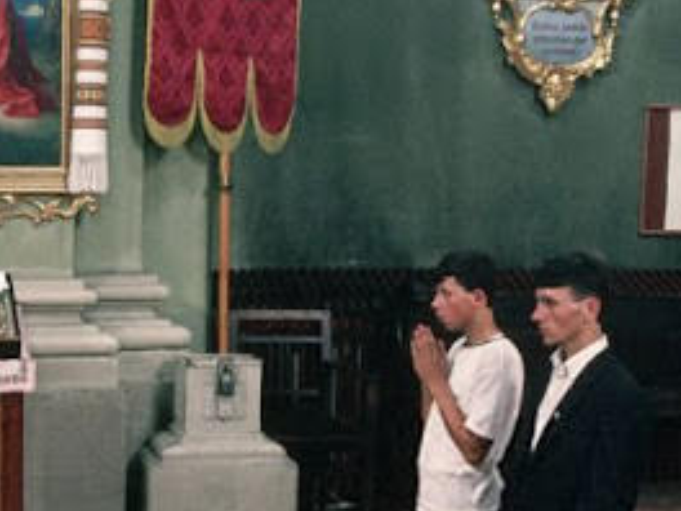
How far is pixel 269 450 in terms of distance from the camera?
226 inches

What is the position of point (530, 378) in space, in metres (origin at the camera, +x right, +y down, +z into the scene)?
(0.88, 0.58, 7.14)

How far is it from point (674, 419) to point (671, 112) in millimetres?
2218

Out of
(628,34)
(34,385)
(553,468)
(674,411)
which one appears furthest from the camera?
(628,34)

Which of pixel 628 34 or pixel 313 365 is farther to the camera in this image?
pixel 628 34

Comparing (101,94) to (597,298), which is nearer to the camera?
(597,298)

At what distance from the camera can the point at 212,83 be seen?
5946 mm

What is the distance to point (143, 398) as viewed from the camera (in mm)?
5896

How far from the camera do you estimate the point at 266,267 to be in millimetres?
7982

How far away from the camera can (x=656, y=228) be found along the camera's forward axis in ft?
29.1

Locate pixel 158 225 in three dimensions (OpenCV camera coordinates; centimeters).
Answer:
(-75, -12, 616)

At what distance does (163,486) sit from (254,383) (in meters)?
0.53

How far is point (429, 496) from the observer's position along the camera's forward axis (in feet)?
17.4

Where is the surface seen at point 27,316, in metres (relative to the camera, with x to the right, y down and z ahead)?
(-1.20, 0.23, 5.65)

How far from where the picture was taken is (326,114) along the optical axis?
812 centimetres

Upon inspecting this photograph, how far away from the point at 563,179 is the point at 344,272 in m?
1.53

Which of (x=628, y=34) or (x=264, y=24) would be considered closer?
(x=264, y=24)

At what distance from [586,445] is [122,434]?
198 centimetres

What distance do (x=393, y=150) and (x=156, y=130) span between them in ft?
8.76

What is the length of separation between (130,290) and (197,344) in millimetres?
616

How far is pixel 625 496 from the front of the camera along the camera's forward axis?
4.53 meters

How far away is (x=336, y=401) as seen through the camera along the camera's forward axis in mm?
7449

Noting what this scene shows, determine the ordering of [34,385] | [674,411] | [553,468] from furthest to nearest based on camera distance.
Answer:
[674,411] → [34,385] → [553,468]
